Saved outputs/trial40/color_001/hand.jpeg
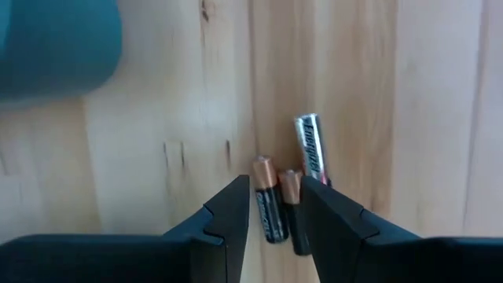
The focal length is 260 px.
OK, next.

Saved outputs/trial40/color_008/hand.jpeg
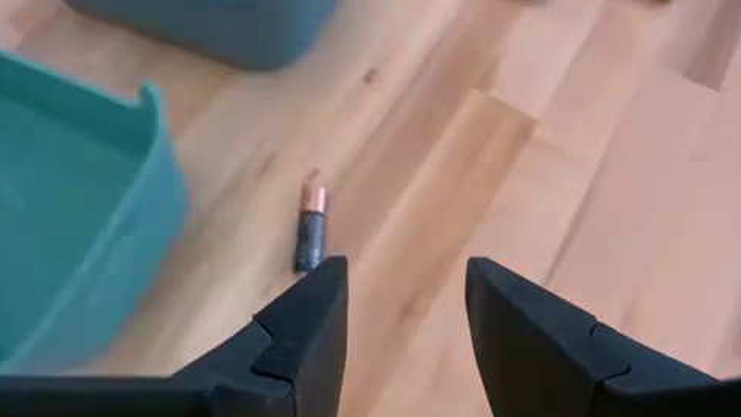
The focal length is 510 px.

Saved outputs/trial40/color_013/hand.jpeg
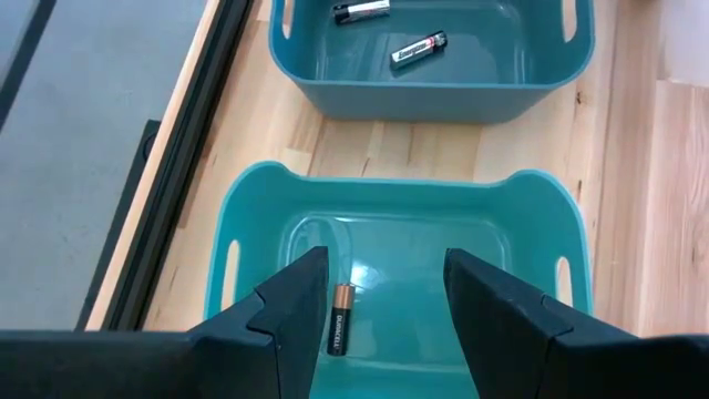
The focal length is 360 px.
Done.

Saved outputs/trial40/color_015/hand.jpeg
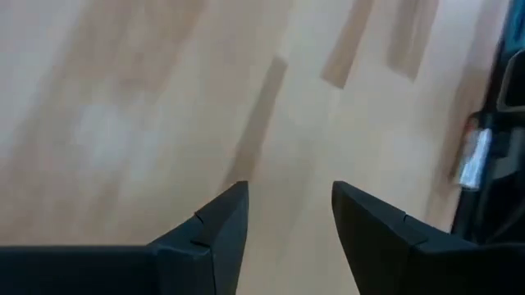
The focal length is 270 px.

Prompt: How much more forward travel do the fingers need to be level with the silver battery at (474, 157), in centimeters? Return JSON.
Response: {"result_cm": 5.2}

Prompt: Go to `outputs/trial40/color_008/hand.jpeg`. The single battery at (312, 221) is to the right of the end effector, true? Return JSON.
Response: {"result": false}

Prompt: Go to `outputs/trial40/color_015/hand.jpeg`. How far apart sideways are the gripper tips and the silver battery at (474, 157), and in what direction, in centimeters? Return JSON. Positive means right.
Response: {"right_cm": 11.7}

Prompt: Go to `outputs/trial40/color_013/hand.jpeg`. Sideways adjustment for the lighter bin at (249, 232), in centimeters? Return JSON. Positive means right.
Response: {"right_cm": -8.2}

